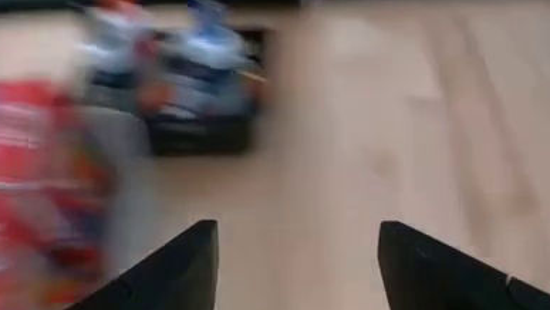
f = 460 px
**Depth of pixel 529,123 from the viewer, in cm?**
about 36cm

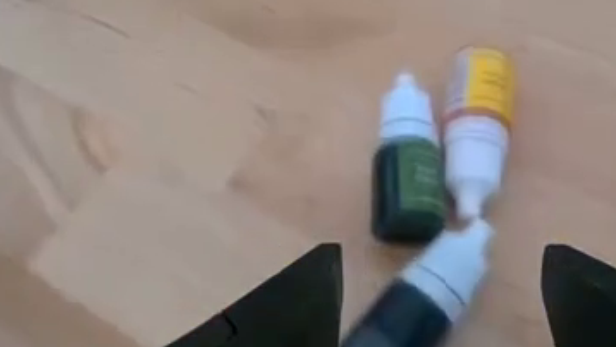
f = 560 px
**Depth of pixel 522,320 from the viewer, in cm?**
about 14cm

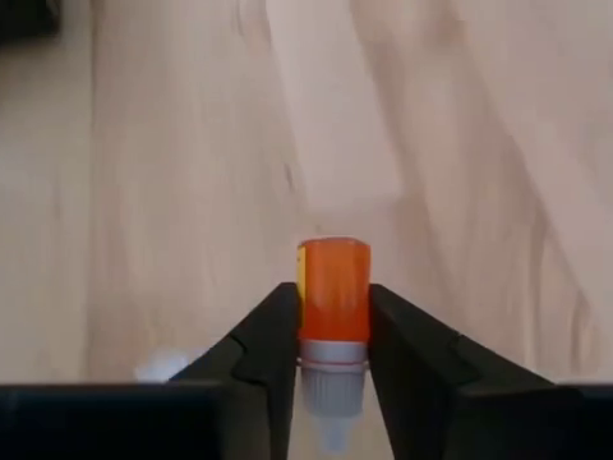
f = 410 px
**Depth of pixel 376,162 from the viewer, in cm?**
about 17cm

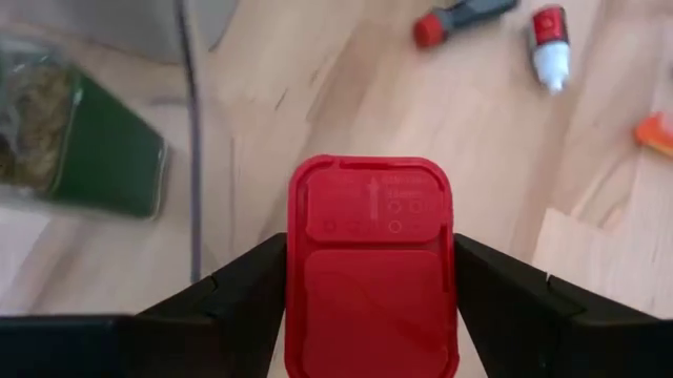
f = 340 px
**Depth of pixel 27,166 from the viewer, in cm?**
about 9cm

